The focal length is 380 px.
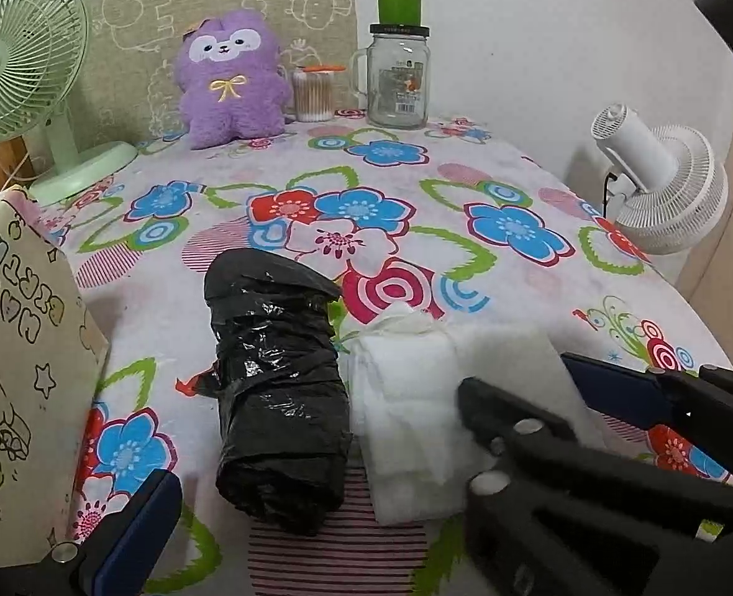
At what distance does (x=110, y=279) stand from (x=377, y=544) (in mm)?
219

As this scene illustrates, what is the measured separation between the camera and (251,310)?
132mm

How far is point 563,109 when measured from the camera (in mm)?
615

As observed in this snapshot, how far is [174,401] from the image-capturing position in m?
0.139

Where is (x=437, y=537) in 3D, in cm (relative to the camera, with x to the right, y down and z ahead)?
(2.5, 7.5, 10.3)

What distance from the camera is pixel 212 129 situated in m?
0.398

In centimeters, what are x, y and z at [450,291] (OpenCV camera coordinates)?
(4.4, -0.4, 19.9)

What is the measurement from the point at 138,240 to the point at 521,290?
0.259 metres

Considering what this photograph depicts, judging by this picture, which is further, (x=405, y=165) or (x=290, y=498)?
(x=405, y=165)

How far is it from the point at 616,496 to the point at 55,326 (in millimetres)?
181

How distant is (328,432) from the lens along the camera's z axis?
11.2 cm

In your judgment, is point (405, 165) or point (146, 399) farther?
point (405, 165)

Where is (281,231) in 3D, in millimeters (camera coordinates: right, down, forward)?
(-54, -44, 242)

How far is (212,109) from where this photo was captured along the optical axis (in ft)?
1.269

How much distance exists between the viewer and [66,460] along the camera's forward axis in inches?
3.94

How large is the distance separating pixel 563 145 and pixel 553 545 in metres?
0.806

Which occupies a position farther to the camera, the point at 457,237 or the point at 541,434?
the point at 457,237

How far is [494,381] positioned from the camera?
127 mm

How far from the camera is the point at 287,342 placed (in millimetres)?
130

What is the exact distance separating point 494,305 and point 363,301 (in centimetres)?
6.8

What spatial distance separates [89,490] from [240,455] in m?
0.076

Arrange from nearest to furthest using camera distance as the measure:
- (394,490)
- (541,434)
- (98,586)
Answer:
(98,586), (541,434), (394,490)

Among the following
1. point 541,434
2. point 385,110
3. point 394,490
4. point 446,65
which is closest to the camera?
point 541,434
